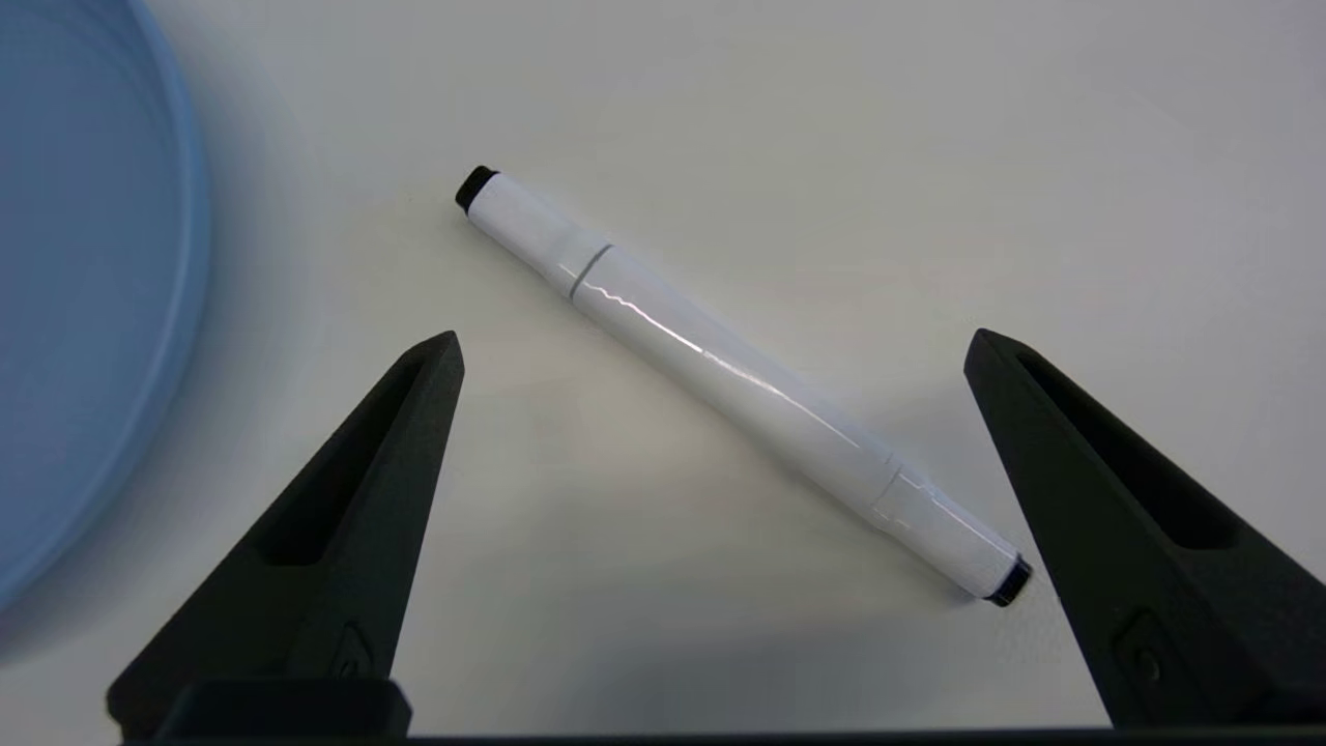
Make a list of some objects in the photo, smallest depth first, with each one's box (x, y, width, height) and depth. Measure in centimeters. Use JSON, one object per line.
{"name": "white marker pen", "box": [457, 166, 574, 440], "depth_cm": 14.8}
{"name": "blue plastic bowl", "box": [0, 0, 209, 606], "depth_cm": 16.4}

